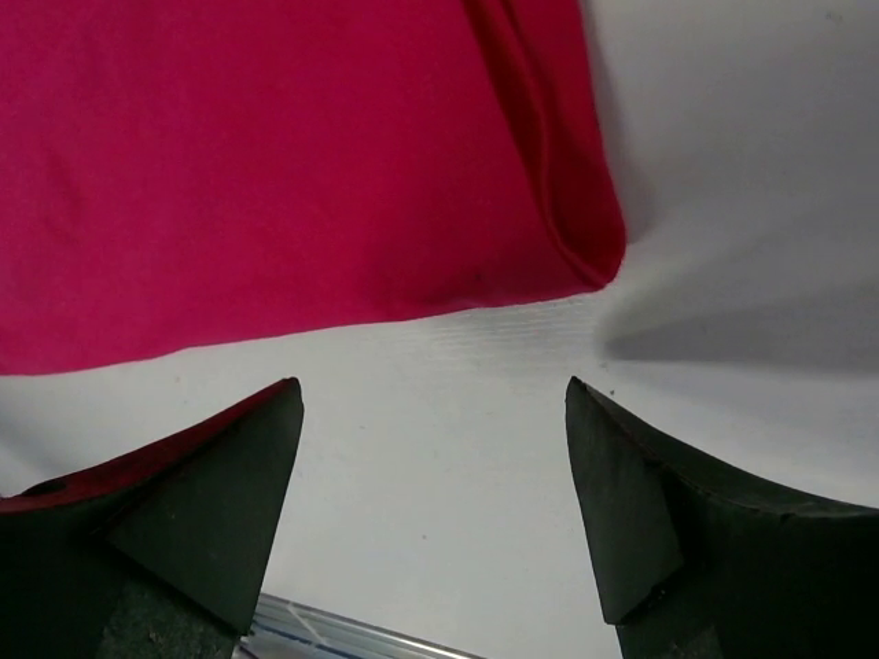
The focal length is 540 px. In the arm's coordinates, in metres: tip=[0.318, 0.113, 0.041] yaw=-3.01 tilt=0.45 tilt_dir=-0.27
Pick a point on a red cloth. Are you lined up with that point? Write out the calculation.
Red cloth: pixel (230, 170)
Spot straight below the gripper: (474, 326)
Error right in the picture ≈ -0.082 m
Error up in the picture ≈ 0.039 m
Picture right, in the arm's axes = (cos(yaw), sin(yaw)) = (cos(-3.01), sin(-3.01)) = (-0.991, -0.131)
Picture up, in the arm's axes = (-sin(yaw), cos(yaw)) = (0.131, -0.991)
Move = error right * picture right + error up * picture up = -0.082 * (-0.991, -0.131) + 0.039 * (0.131, -0.991) = (0.086, -0.028) m
New position = tip + move = (0.318, 0.113) + (0.086, -0.028) = (0.404, 0.085) m
Length of the move = sqrt(0.086^2 + (-0.028)^2) = 0.090 m
Lined up (within 0.02 m)? 0.090 >= 0.02, so no
